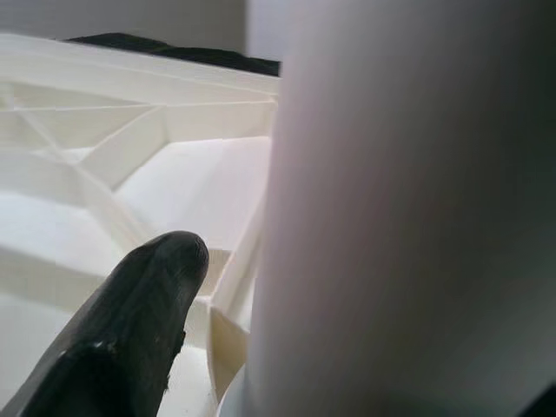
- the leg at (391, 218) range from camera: 55 mm
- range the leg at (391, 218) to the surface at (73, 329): 56 mm
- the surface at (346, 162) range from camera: 63 mm
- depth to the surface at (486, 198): 49 mm
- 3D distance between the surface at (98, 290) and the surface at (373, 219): 54 mm
